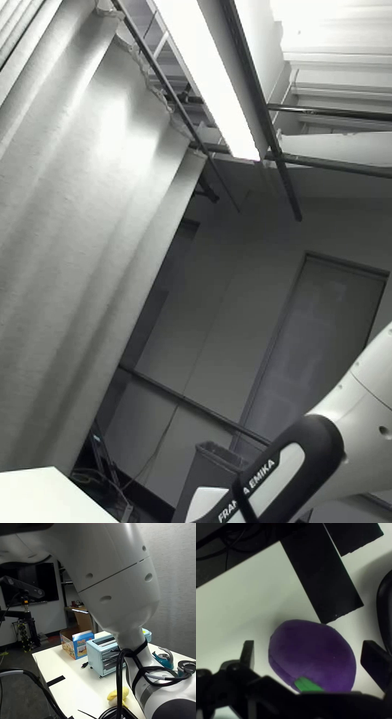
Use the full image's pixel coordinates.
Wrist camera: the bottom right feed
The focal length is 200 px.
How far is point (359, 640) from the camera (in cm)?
22.5
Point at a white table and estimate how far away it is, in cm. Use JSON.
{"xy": [224, 615], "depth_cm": 22.8}
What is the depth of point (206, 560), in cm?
104.6
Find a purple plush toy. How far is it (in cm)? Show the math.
Position in the image: (312, 653)
Edge pixels: (268, 655), (353, 655)
Apparent size = 353 - 268 = 85 px
Actual size ≈ 7.7 cm
Depth = focal length × actual size / apparent size = 200 × 7.7 / 85 = 18.1 cm
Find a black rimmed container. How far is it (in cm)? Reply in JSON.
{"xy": [386, 605], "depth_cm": 19.2}
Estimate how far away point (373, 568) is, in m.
0.218
